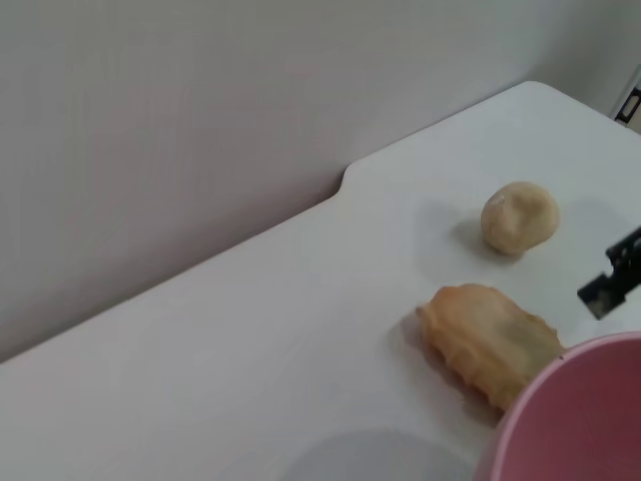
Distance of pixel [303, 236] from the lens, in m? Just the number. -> 0.470
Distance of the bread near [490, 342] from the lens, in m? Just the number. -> 0.373
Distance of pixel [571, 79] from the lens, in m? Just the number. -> 0.947
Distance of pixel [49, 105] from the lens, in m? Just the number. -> 0.294
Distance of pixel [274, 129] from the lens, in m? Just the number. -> 0.441
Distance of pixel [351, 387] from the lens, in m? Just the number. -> 0.374
